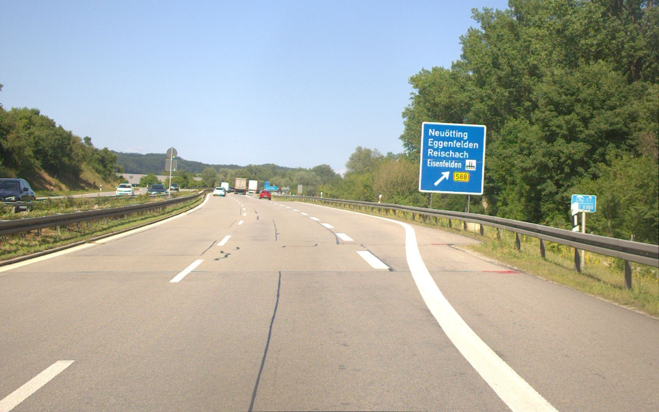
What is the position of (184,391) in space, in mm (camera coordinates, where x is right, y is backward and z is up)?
(-1077, -8890, -1427)

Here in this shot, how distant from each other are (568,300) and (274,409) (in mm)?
8916

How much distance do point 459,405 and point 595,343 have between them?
11.9 ft

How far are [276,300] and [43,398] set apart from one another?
301 inches

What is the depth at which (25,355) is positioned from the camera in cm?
1093

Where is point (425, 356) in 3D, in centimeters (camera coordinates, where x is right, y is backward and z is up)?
(89, -1071, -140)

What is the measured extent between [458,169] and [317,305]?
161ft

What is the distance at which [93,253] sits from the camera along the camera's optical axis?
88.6 feet

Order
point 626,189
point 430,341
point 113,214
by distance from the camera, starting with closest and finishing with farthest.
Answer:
point 430,341 < point 113,214 < point 626,189

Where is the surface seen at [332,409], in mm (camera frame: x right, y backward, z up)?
(37, -8175, -1436)

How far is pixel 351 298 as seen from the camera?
16.3 m

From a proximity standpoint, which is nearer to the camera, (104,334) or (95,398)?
(95,398)

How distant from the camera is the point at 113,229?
37666 mm

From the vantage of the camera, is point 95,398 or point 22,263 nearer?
point 95,398

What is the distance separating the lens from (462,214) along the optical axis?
44.9 meters

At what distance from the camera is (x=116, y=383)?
30.5ft

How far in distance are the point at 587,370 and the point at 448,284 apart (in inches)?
353

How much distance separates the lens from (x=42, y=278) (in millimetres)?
20048

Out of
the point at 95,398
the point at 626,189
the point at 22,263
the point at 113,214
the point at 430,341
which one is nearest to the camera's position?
the point at 95,398

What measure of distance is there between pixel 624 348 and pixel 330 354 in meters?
2.84

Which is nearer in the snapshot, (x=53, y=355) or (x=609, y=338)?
(x=53, y=355)

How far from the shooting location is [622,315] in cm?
1415

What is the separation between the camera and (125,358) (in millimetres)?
10684
